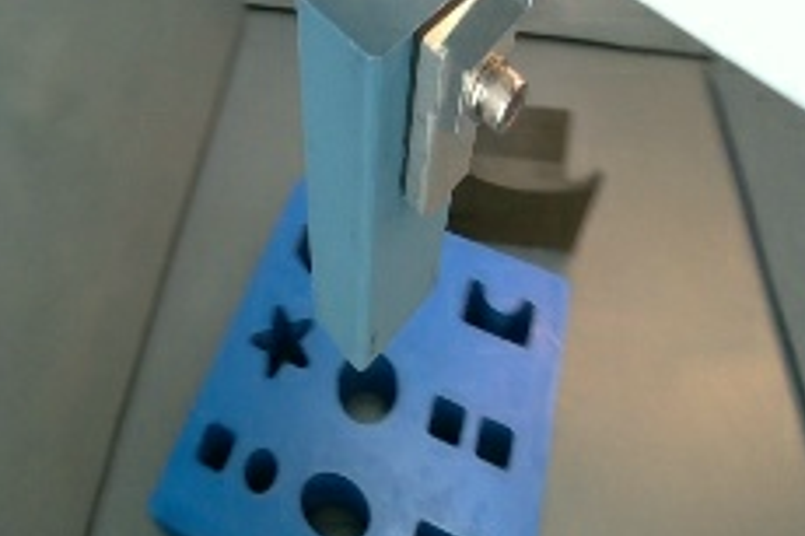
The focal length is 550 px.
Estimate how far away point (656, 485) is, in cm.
39.0
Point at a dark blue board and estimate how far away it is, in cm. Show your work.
Location: (393, 506)
Endpoints: (211, 370), (540, 501)
Size in the image = sqrt((540 - 211)^2 + (501 - 370)^2) = 354 px
True size: about 22.4 cm
Depth = focal length * true size / size in the image = 550 * 22.4 / 354 = 34.8 cm
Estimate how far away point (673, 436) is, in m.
0.407
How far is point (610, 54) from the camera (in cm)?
61.3
